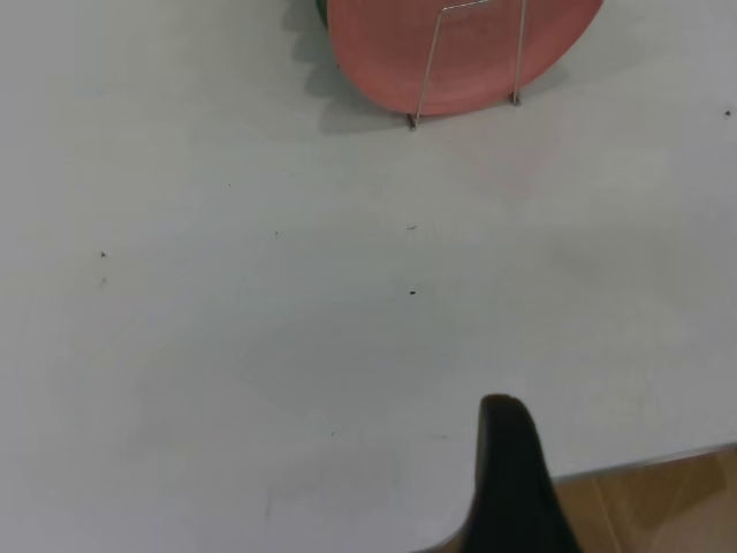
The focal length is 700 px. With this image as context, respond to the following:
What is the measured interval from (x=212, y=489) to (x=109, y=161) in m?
0.256

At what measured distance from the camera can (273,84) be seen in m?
0.555

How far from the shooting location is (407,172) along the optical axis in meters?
0.516

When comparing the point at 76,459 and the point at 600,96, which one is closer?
the point at 76,459

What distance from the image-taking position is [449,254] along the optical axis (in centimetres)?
48.4

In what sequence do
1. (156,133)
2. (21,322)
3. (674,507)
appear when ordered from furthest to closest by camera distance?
(156,133) > (21,322) > (674,507)

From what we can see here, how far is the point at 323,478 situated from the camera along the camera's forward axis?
419 millimetres

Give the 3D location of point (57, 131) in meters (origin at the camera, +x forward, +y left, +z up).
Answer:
(0.536, 0.240, 0.115)

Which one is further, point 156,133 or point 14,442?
point 156,133

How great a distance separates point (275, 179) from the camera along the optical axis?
514mm

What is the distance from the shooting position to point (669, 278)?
1.554 feet

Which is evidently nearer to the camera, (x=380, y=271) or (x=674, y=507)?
(x=674, y=507)

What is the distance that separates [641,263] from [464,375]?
146 millimetres

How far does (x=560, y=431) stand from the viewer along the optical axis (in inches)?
16.89

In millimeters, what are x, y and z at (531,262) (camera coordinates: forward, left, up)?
(480, -105, 16)

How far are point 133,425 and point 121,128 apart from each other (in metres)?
0.233

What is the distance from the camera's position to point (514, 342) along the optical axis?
1.492 feet

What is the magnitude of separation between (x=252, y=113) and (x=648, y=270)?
31.0 centimetres

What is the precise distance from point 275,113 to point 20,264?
211mm

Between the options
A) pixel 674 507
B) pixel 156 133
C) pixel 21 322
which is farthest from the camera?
pixel 156 133

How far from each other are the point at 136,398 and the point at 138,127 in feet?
0.704

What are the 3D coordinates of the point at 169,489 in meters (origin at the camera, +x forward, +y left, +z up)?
(0.417, 0.121, -0.120)

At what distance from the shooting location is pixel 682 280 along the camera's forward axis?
0.473m
